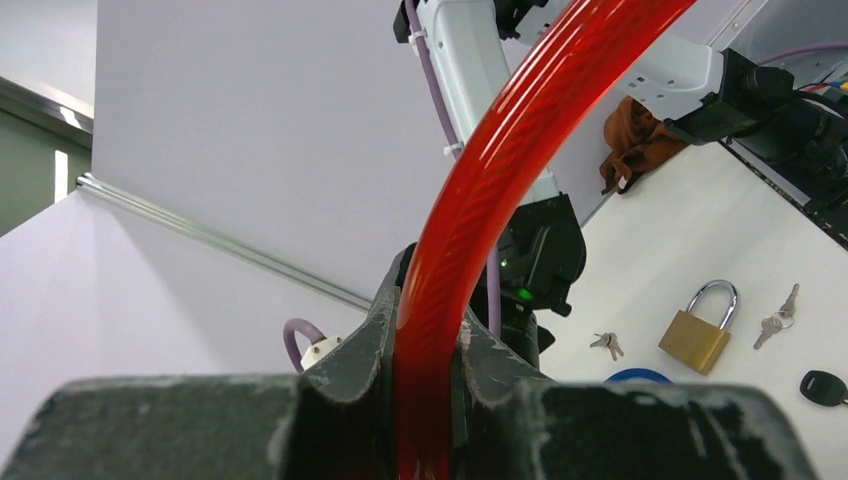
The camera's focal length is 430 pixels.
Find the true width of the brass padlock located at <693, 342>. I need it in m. 0.053
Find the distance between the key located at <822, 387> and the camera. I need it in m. 0.346
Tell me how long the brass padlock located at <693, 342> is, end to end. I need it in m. 0.099
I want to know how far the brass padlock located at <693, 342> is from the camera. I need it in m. 0.460
